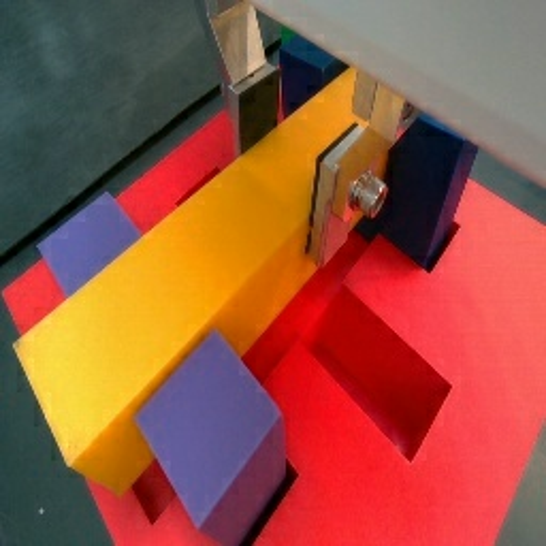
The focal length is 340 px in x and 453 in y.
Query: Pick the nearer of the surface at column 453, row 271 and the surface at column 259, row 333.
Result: The surface at column 259, row 333.
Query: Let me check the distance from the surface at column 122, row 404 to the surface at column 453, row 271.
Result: Looks like 6.3 in.
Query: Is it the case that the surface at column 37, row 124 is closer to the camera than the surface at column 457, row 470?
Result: no
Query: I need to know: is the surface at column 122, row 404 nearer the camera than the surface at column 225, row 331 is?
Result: yes
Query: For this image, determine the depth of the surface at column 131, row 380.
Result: 3.6 in from the camera.
